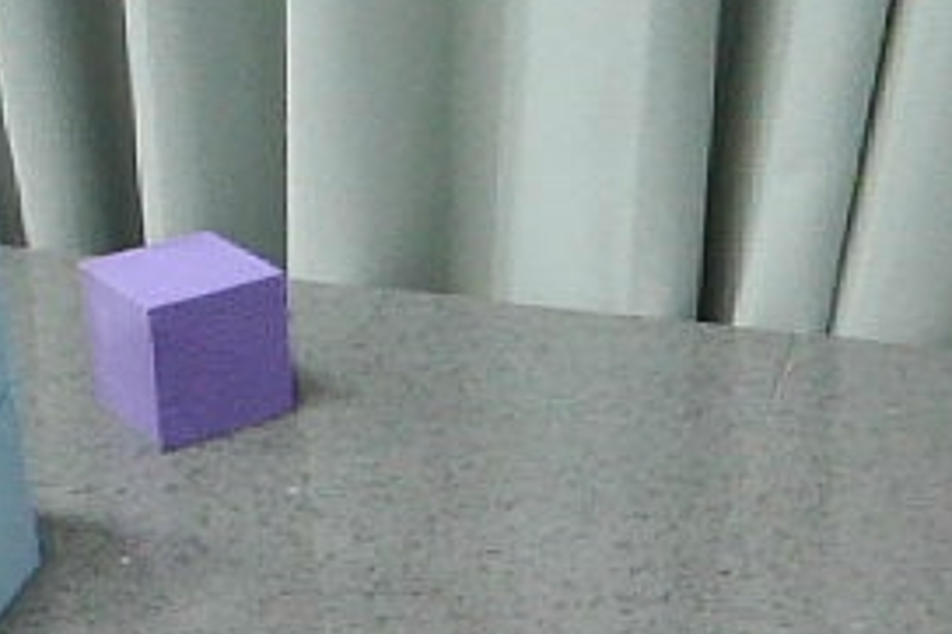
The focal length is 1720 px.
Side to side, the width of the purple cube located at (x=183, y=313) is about 78 mm.
